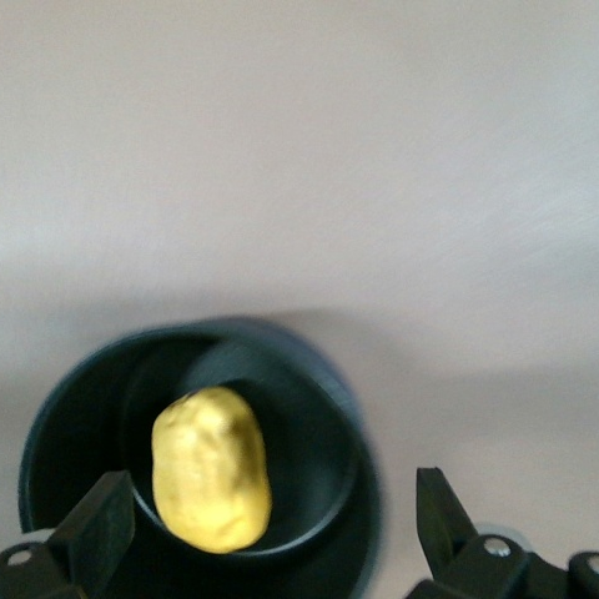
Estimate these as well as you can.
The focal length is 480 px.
The potato at [209, 467] and the pot at [316, 498] sit about 3.1 inches from each other.
The true width of the potato is 2.3 inches.
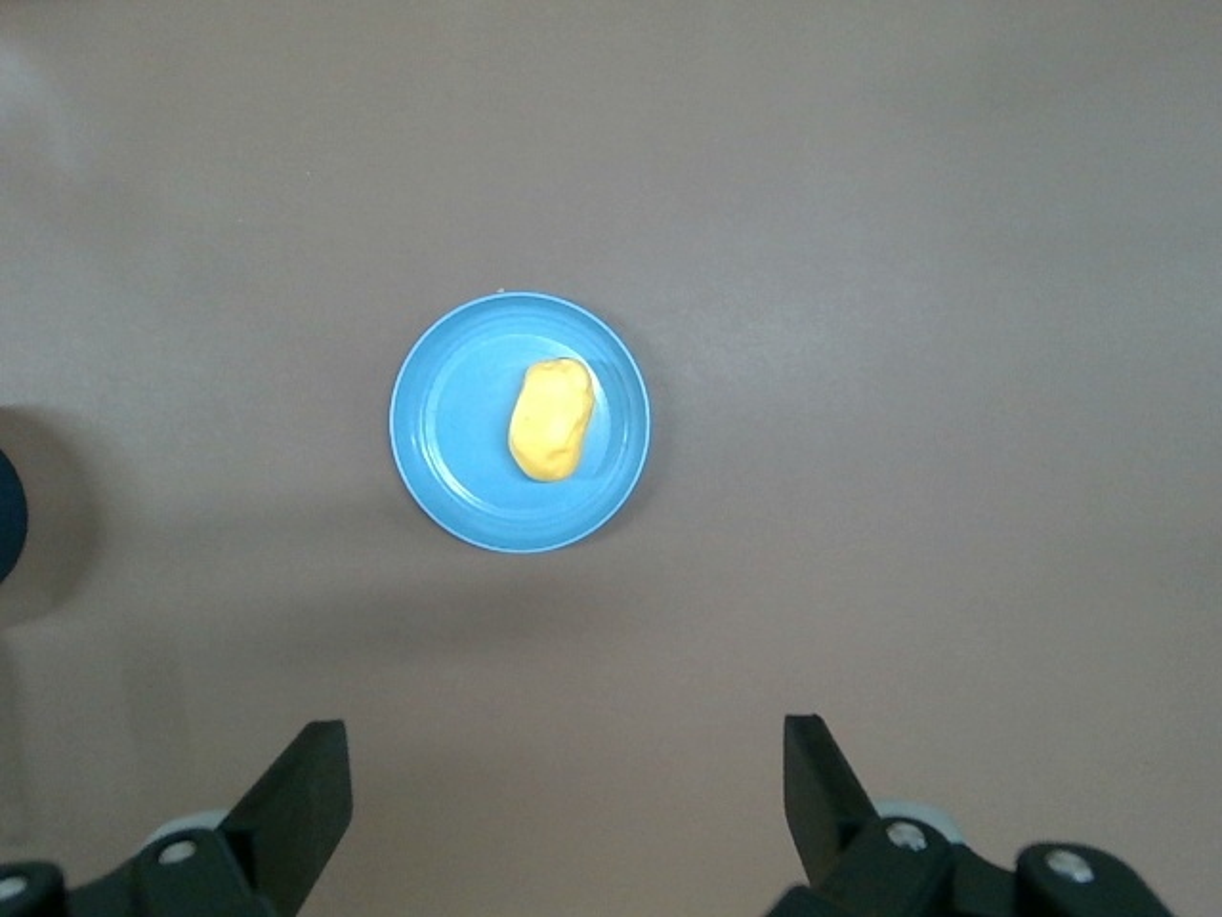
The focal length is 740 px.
The plate at [449, 430] and the potato at [550, 419] sit about 3.4 inches from each other.
